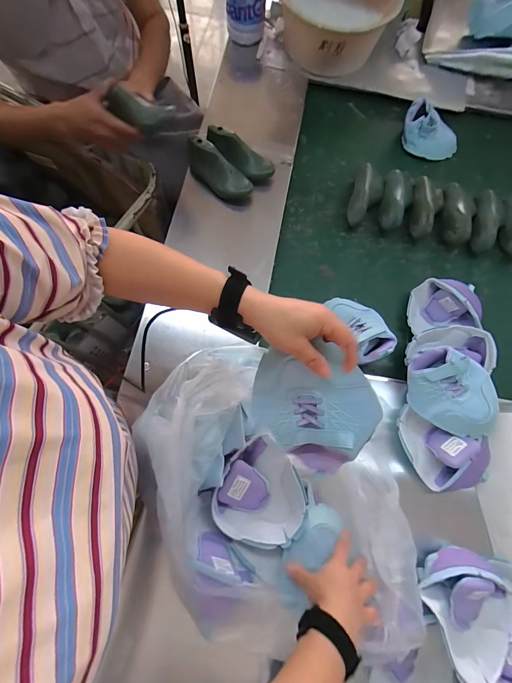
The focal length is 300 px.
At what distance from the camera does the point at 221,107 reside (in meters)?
0.845

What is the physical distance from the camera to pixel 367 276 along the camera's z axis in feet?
2.362

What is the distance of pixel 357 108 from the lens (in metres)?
0.811

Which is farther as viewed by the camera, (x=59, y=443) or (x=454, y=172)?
(x=454, y=172)

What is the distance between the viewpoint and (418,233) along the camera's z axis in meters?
0.707

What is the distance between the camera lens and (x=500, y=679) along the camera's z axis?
1.421ft

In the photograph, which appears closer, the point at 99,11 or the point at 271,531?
the point at 271,531

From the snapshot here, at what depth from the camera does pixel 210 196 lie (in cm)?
74.0

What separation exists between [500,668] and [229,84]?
1329mm

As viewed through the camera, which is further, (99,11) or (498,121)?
(498,121)

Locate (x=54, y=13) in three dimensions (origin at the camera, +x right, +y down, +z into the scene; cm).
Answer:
(-43.6, -71.0, 65.4)

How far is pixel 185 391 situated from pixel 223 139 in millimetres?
574

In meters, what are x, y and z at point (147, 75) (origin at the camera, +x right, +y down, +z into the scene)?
(-0.301, -0.735, 0.833)

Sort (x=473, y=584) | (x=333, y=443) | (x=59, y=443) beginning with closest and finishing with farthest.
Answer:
(x=59, y=443) < (x=333, y=443) < (x=473, y=584)

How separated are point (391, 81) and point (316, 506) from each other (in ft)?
3.375

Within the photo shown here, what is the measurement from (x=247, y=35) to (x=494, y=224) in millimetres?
828

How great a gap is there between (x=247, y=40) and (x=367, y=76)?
35.7 centimetres

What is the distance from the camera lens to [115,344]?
2.664 feet

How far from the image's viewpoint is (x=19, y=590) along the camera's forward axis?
16.9 cm

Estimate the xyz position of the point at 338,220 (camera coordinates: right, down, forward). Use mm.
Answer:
(199, -292, 726)

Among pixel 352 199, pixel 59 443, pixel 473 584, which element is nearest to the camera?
pixel 59 443

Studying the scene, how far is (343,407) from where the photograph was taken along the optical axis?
1.154ft
